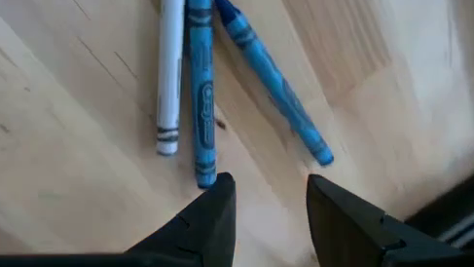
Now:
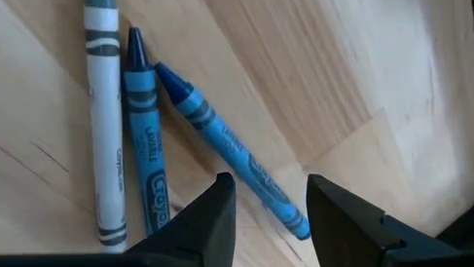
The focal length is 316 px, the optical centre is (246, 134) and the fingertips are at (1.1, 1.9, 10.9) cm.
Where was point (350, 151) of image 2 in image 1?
[372, 92]
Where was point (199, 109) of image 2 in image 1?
[243, 30]
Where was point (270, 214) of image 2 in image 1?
[296, 138]
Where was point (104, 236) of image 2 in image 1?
[161, 134]
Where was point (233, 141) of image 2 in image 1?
[270, 63]
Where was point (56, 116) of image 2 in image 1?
[134, 30]
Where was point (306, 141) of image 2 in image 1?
[332, 75]
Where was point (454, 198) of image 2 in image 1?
[469, 152]
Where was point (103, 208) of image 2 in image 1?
[162, 109]
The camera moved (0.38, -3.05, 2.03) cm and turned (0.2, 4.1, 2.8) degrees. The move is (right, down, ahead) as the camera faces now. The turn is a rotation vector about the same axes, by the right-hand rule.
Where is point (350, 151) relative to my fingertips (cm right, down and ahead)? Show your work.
Match in image 1: (372, 92)
Lens distortion: small
With the camera's turn undone = (372, 92) rotated by (-0.2, -4.1, -2.8) degrees = (344, 89)
Parallax in y = 89 - 151 = -62 px
Pixels from centre = 89 - 134 = -45 px
Depth = (focal length * move down - pixels from centre * move ahead) / parallax = (316 * (-3.05) - (-45) * 2.03) / (-62) = (-963.8 - (-91.35)) / (-62) = -872.45 / (-62) = 14.1 cm
Right of the camera = (x - centre x) * depth / focal length = (350 - 246) * 14.1 / 316 = 4.6 cm
Down from the camera = (y - centre y) * depth / focal length = (151 - 134) * 14.1 / 316 = 0.8 cm
Offset = (right, down, depth) - fingertips = (4.6, 0.8, 14.1) - (1.1, 1.9, 10.9) = (3.5, -1.1, 3.2) cm
Between the fingers? no
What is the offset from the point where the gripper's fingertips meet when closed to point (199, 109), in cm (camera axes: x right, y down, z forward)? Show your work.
Match in image 1: (243, 30)
Lens distortion: small
With the camera's turn undone = (243, 30) rotated by (-0.2, -4.1, -2.8) degrees = (215, 32)
Parallax in y = 32 - 109 = -77 px
Pixels from centre = 32 - 134 = -102 px
Depth = (focal length * move down - pixels from centre * move ahead) / parallax = (316 * (-3.05) - (-102) * 2.03) / (-77) = (-963.8 - (-207.06)) / (-77) = -756.74 / (-77) = 9.8 cm
Right of the camera = (x - centre x) * depth / focal length = (199 - 246) * 9.8 / 316 = -1.5 cm
Down from the camera = (y - centre y) * depth / focal length = (109 - 134) * 9.8 / 316 = -0.8 cm
Offset = (right, down, depth) - fingertips = (-1.5, -0.8, 9.8) - (1.1, 1.9, 10.9) = (-2.6, -2.7, -1.1) cm
Between the fingers? no
